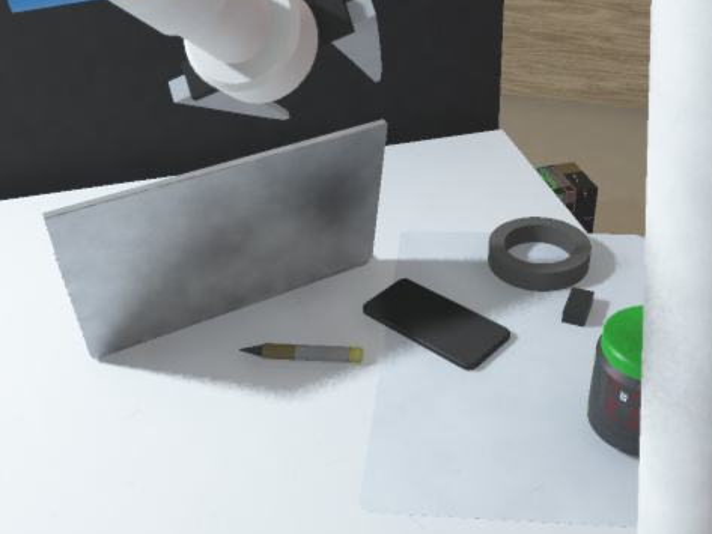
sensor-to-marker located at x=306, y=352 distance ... 29 inches
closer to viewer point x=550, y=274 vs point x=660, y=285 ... point x=660, y=285
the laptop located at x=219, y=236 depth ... 29 inches
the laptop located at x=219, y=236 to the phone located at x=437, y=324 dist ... 9 inches
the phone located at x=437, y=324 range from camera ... 30 inches
